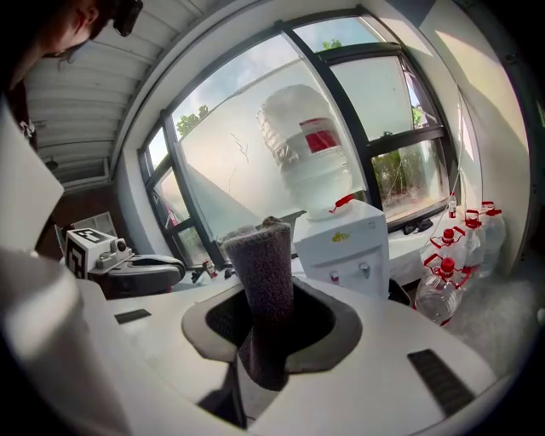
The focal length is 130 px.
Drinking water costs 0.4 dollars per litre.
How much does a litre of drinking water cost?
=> A litre of drinking water costs 0.4 dollars.
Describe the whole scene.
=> The view shows a bright room with large dark-framed windows and greenery outside. A white water dispenser with a big clear bottle on top stands near the windows, with several clear bottles to its right. A gripper is in the foreground with a dark, fuzzy item at its centre, and part of a person's face is visible at the upper left.
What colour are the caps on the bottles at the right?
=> Red
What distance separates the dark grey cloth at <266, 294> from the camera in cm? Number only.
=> 6.9
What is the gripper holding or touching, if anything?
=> It appears to be holding a dark grey, fuzzy piece of cloth.
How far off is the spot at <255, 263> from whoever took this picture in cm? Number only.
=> 6.7
